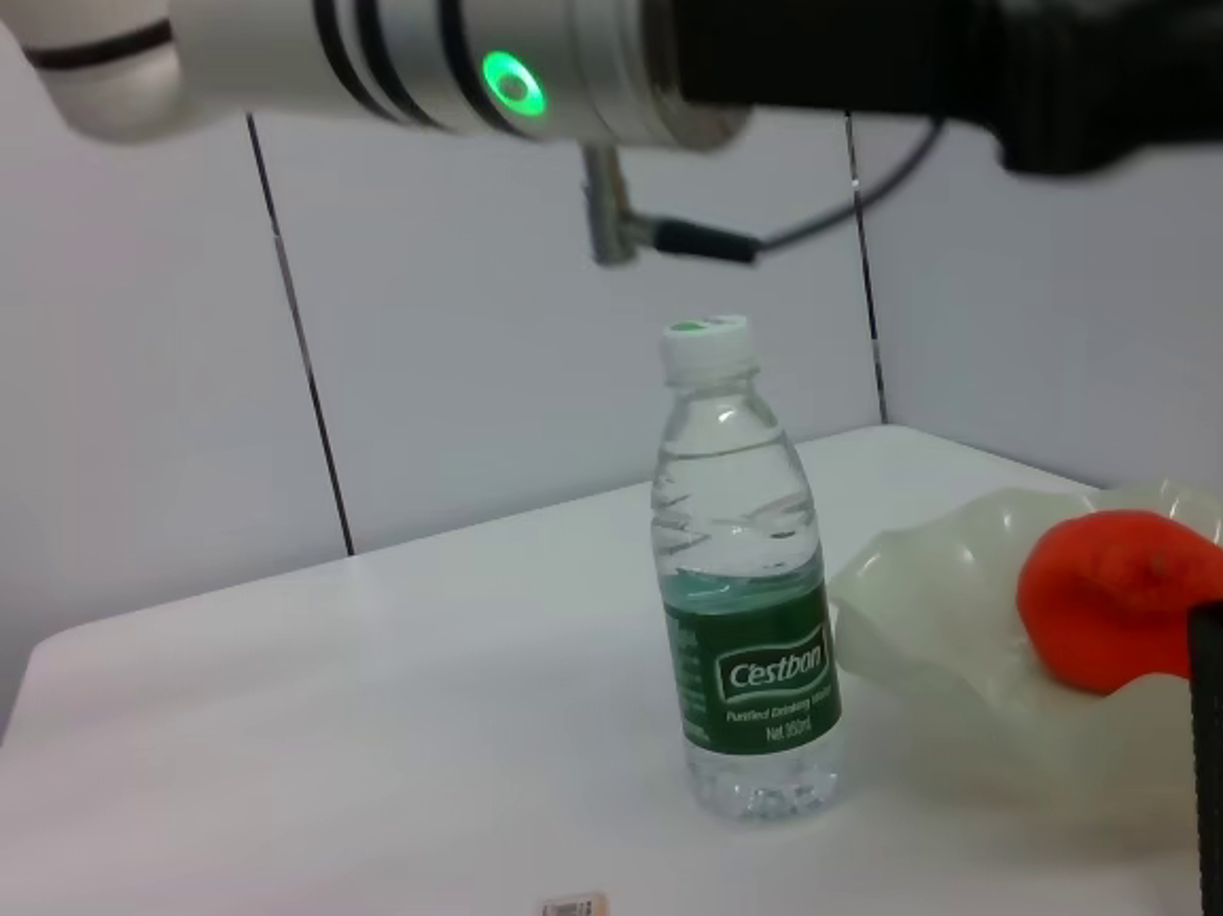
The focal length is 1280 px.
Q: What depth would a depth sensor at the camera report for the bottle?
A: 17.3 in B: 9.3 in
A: A
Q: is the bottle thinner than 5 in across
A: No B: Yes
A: B
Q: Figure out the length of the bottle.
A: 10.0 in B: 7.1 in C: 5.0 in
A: B
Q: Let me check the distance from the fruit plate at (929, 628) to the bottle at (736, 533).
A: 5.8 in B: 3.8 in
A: A
